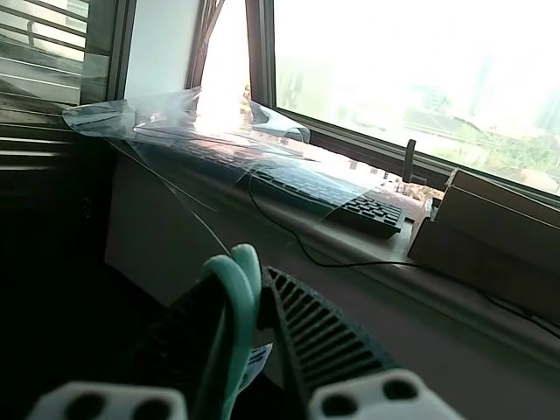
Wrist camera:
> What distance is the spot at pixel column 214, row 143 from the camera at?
65.4 cm
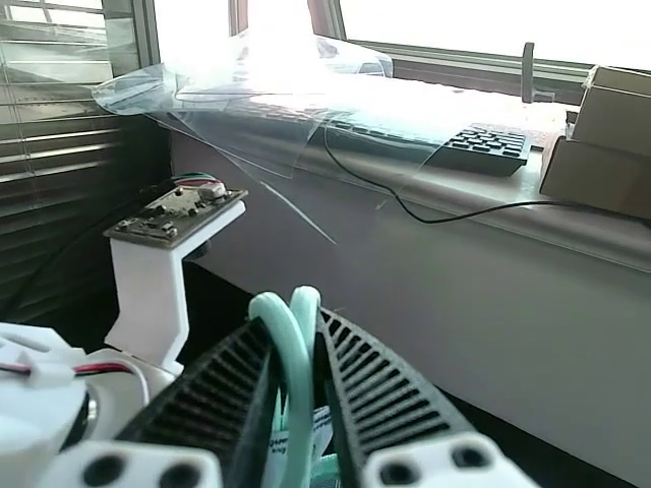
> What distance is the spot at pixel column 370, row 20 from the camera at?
101.9 cm
